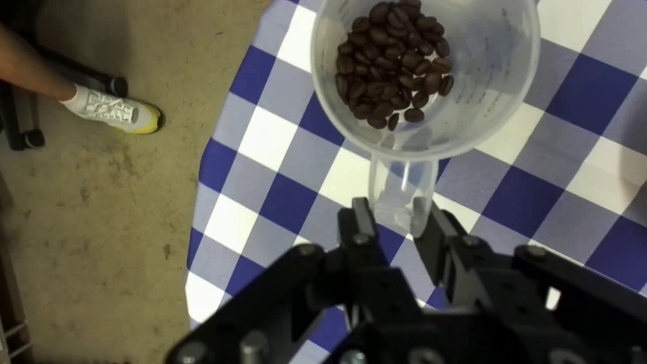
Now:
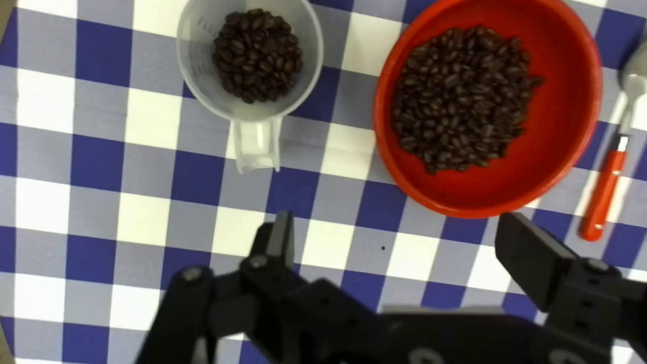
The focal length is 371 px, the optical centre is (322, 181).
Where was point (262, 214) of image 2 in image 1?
[475, 212]
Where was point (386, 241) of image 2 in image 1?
hidden
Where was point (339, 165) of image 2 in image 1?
[591, 185]
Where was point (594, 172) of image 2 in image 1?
out of view
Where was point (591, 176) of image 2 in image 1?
out of view
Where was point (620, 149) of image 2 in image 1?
out of view
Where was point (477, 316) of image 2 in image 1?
on the gripper
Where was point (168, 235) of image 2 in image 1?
hidden
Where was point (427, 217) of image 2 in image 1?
out of view
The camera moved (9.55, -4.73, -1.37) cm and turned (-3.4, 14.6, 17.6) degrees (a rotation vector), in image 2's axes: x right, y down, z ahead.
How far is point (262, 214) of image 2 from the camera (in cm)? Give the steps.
Match in image 1: (475, 212)
Lens distortion: small
With the camera's turn undone = (475, 212) rotated by (3.4, -14.6, -17.6) degrees = (373, 158)
Parallax in x = 373 - 262 = 111 px
Pixels from centre = 373 - 322 = 51 px
Depth = (focal length × move right - pixels from centre × move ahead) / parallax = (371 × 9.55 - 51 × (-1.37)) / 111 = (3543.05 - (-69.87)) / 111 = 3612.92 / 111 = 32.5 cm
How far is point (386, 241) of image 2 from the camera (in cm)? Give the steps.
Match in image 1: hidden, so can't triangulate
Depth by eye ≈ 33.8 cm
